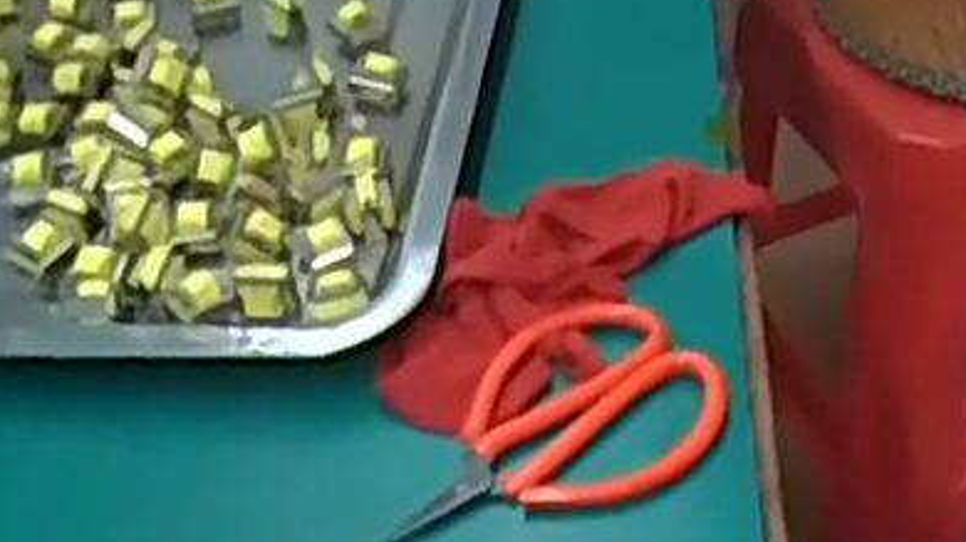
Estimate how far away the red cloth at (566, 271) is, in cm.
53.2
